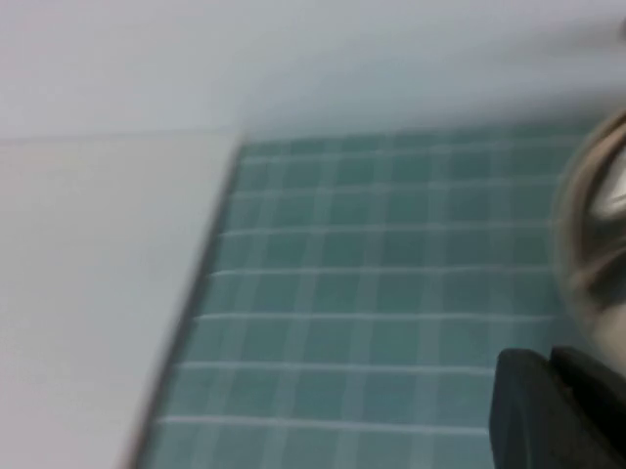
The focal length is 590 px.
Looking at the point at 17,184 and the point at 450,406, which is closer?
the point at 450,406

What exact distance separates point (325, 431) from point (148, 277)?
22.7cm

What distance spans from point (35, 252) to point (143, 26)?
0.247 metres

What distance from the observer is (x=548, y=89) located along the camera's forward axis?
563 millimetres

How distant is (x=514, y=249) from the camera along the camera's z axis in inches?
19.81

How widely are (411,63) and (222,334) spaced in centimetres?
30.4

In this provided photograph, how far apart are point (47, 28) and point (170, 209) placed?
0.207m

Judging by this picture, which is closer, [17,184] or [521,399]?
[521,399]

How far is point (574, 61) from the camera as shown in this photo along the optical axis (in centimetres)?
53.8

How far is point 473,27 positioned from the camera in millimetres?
524

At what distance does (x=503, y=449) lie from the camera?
106mm

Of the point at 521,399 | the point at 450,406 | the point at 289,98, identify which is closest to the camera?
the point at 521,399

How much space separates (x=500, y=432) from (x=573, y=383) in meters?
0.019

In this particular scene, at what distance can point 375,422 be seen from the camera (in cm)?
42.7

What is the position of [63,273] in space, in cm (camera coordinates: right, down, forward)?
(-23.6, 2.9, 57.1)

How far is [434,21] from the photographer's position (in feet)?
1.714

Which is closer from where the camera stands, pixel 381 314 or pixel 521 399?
pixel 521 399

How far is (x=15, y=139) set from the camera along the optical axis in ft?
2.300

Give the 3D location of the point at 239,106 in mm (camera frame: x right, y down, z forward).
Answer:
(-73, -143, 618)

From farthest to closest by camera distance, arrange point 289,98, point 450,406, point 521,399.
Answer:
point 289,98 → point 450,406 → point 521,399

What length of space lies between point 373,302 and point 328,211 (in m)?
0.115

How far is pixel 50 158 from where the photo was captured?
694mm

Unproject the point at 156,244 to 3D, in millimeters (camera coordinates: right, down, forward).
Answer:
(-149, 2, 576)
